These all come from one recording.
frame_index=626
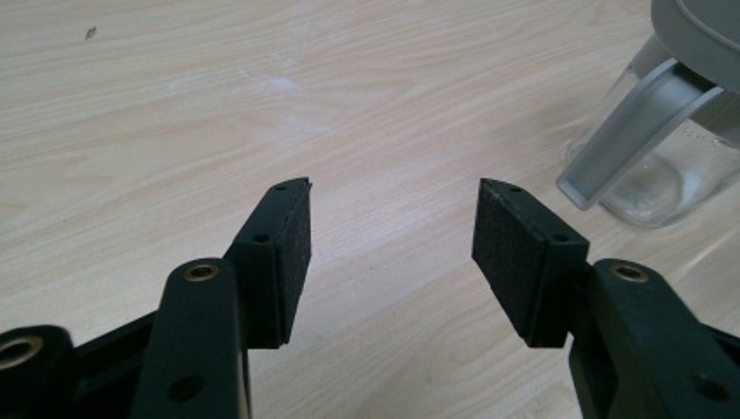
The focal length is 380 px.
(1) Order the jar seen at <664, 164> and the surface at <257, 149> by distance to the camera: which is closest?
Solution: The jar seen at <664, 164>.
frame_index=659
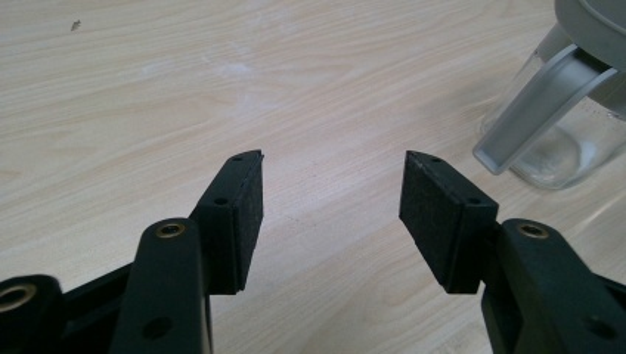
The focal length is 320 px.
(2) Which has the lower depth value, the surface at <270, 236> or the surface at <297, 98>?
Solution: The surface at <270, 236>.
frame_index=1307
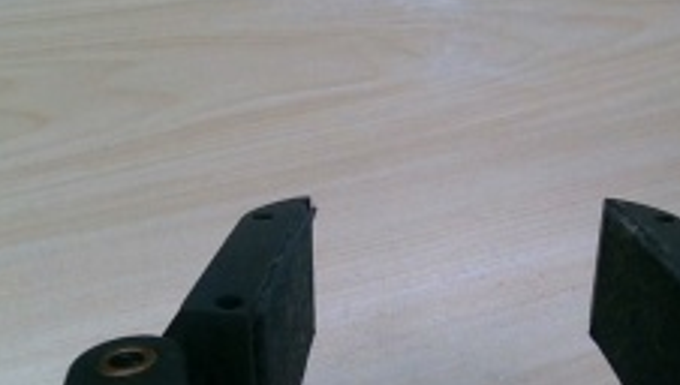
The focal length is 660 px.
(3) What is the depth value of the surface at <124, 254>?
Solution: Approximately 7.7 inches.
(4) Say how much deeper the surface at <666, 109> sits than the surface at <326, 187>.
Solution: Approximately 1.3 inches.
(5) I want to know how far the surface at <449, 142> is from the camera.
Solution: Approximately 9.1 inches.
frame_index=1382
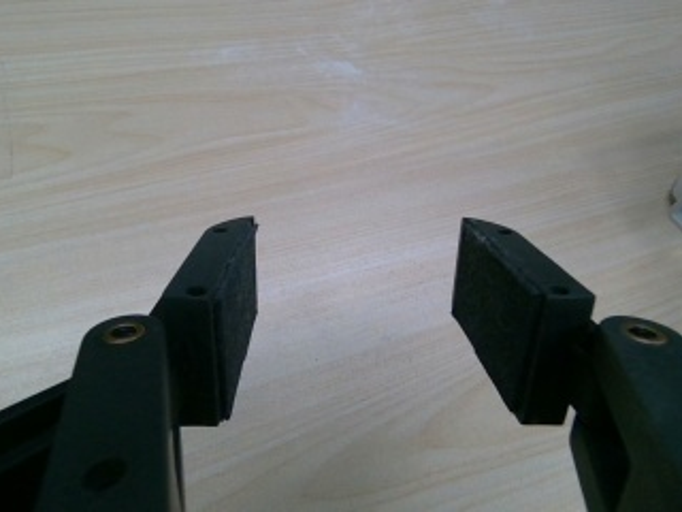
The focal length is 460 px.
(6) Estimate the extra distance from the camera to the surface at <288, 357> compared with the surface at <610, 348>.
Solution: Approximately 3.9 inches.
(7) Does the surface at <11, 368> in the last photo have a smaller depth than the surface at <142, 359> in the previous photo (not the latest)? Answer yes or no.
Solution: No.
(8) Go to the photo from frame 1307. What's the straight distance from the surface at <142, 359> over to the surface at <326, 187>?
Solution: Approximately 5.5 inches.
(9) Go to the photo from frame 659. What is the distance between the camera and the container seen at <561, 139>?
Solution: Approximately 7.2 inches.
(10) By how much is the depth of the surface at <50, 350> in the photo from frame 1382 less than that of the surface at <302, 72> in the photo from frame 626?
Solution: 4.4 inches.
